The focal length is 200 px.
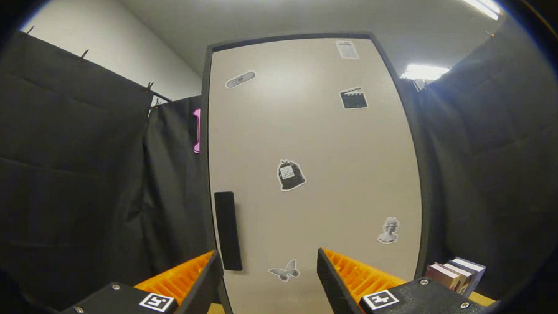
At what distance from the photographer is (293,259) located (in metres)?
0.28

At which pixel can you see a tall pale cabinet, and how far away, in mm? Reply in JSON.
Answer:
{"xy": [314, 189], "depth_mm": 296}

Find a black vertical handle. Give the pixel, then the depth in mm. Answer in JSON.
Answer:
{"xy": [228, 230], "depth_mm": 281}

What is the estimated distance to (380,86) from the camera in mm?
321

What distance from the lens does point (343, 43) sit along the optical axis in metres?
0.35

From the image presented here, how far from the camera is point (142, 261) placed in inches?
32.29

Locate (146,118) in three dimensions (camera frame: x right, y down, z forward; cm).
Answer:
(-97.6, -33.9, 126.5)

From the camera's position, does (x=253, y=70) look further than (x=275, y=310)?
Yes

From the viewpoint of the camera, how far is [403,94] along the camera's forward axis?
0.31m

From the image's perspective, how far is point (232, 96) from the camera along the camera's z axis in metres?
0.34

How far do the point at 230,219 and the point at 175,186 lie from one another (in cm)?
99.5

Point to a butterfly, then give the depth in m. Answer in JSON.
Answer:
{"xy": [284, 271], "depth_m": 0.271}

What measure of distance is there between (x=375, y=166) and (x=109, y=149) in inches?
50.19

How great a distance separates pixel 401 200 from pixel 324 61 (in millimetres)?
312

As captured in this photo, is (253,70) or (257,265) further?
(253,70)

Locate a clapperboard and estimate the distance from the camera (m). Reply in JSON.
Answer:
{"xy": [353, 98], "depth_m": 0.321}

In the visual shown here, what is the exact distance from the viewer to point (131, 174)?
1015 mm

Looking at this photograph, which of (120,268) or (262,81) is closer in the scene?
(262,81)

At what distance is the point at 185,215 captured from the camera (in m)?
1.03

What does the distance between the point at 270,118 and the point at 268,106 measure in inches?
1.01

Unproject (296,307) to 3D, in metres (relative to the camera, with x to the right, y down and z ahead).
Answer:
(0.032, 0.290, 0.253)
